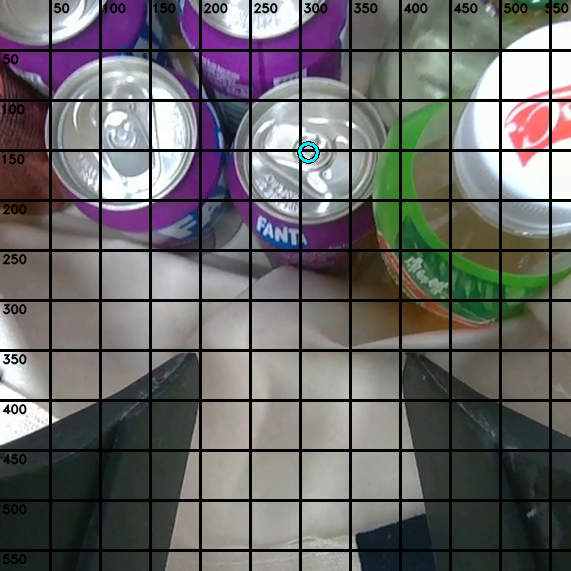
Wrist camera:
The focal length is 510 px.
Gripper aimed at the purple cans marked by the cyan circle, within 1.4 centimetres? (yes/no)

no

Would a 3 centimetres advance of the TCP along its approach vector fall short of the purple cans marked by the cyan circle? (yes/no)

yes

